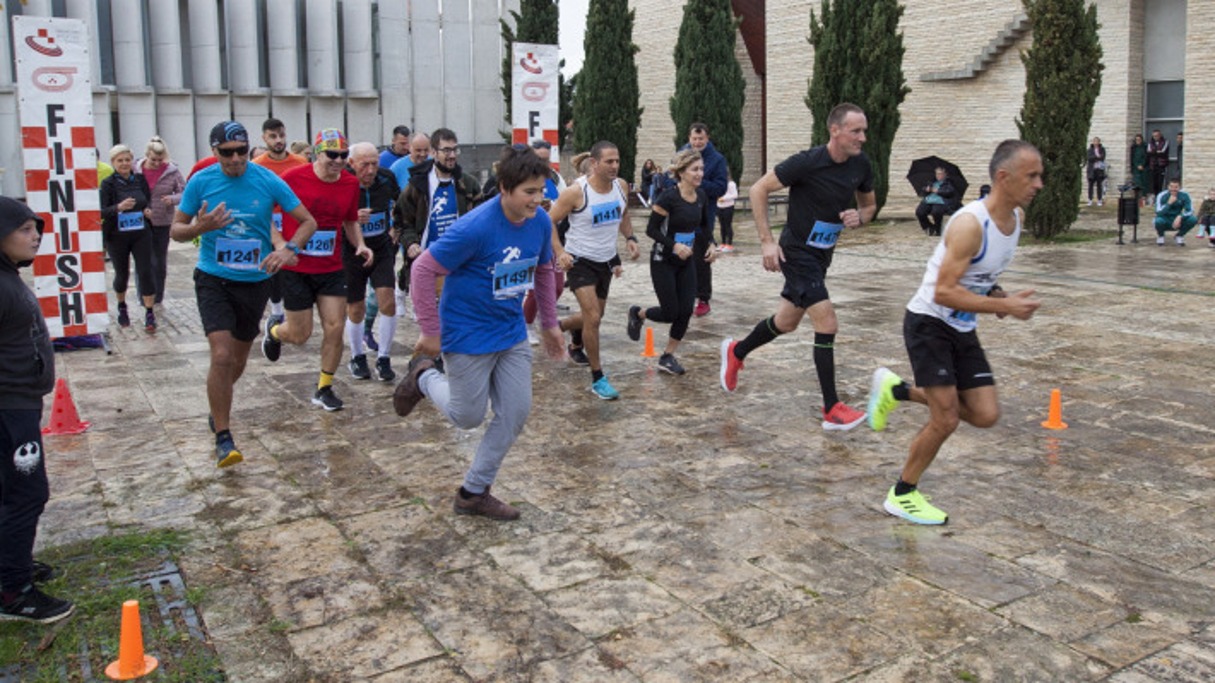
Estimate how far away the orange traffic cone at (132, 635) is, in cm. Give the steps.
Opposite edges: (135, 599), (114, 679)
Real span ~ 27.5 cm
Span in the image = sqrt((135 - 114)**2 + (679 - 599)**2) = 83 px
Focal length ~ 960 px
Depth = focal length * real span / span in the image = 960 * 27.5 / 83 = 318.1 cm
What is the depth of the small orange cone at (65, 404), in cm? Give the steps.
Opposite edges: (61, 377), (61, 434)
Real span ~ 37.1 cm
Span in the image = 434 - 377 = 57 px
Depth = focal length * real span / span in the image = 960 * 37.1 / 57 = 624.8 cm
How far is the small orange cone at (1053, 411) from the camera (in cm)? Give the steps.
Opposite edges: (1052, 389), (1061, 430)
Real span ~ 26.4 cm
Span in the image = sqrt((1061 - 1052)**2 + (430 - 389)**2) = 42 px
Depth = focal length * real span / span in the image = 960 * 26.4 / 42 = 603.4 cm
